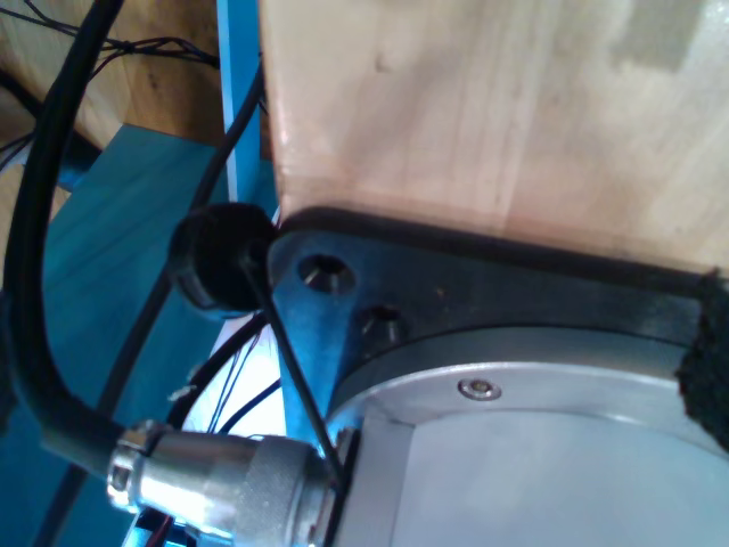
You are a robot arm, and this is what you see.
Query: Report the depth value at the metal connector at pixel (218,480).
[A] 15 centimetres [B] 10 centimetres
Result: A
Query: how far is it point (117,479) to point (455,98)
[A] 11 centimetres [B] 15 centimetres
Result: A
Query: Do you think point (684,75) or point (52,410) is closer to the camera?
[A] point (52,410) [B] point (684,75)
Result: B
